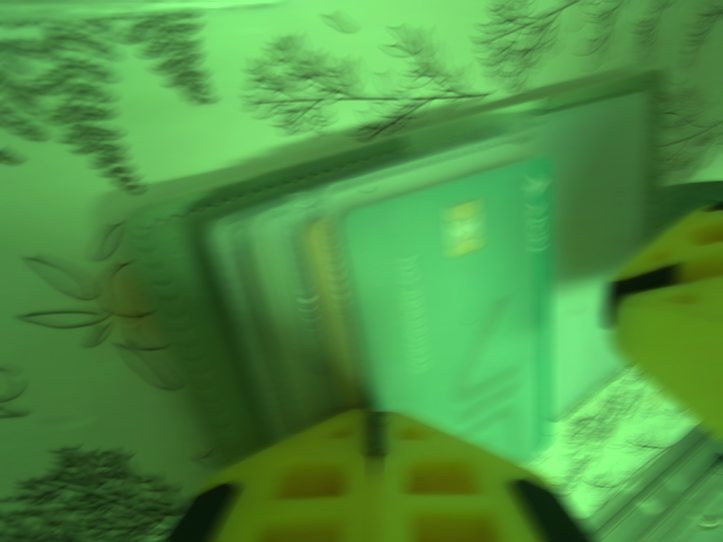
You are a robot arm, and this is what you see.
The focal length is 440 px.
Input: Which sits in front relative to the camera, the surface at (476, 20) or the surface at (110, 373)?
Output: The surface at (110, 373).
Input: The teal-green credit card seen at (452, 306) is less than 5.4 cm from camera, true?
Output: No.
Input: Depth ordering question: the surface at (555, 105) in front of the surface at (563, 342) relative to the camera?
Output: Yes.
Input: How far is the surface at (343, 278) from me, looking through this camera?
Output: Approximately 8.3 cm.
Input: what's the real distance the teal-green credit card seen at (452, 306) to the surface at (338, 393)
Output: Approximately 3.1 cm.
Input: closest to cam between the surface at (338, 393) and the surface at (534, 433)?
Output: The surface at (338, 393).
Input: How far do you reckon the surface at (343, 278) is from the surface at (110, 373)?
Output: Approximately 4.4 cm.
